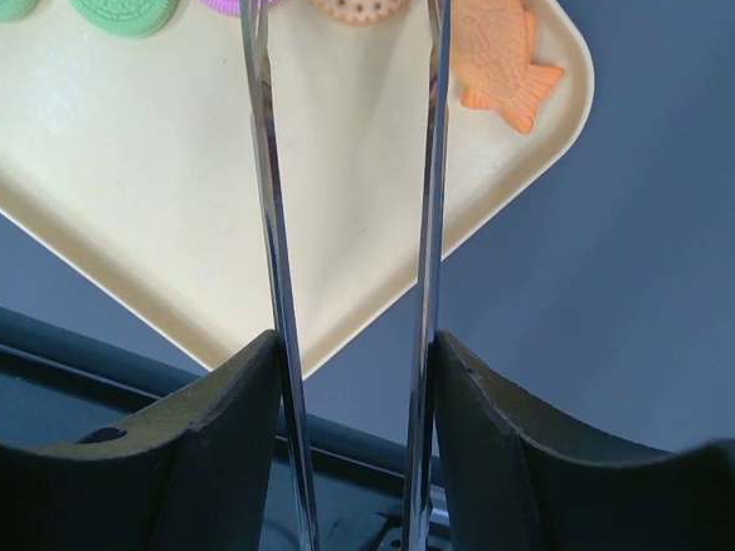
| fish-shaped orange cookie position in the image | (x=501, y=48) |
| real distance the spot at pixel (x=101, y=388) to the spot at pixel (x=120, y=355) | 26 millimetres |
